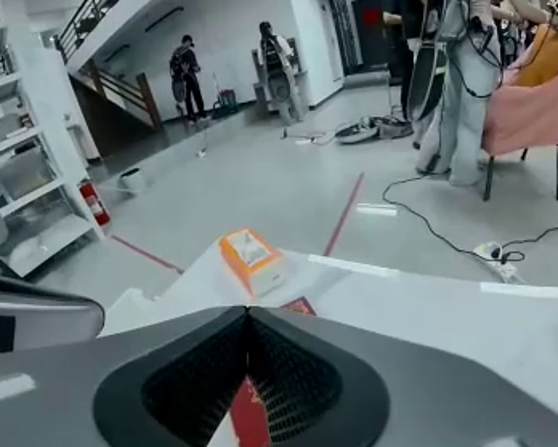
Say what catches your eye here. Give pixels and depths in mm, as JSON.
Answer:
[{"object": "box", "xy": [252, 257], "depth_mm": 490}]

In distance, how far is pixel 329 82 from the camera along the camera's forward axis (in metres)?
4.53

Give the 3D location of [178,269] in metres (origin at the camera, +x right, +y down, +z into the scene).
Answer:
(-0.542, 0.267, 1.266)

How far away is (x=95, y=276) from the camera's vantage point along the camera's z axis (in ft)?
4.33

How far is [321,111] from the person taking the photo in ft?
12.22

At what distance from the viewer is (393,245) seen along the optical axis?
1110 millimetres

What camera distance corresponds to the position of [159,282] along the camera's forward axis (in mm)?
1205

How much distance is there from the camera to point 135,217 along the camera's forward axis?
1.93 m

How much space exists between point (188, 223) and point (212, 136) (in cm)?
211.1

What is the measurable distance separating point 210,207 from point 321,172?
2.974ft

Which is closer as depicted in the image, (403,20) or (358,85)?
(403,20)

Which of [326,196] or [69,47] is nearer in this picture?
[326,196]

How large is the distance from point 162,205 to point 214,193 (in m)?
0.49

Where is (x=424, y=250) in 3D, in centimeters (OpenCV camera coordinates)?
(65.2, 13.5, 103.8)

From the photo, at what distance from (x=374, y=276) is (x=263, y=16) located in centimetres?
452.3

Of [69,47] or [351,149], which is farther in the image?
[69,47]

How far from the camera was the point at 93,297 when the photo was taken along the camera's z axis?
1165 mm

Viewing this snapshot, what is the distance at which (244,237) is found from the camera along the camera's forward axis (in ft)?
1.81
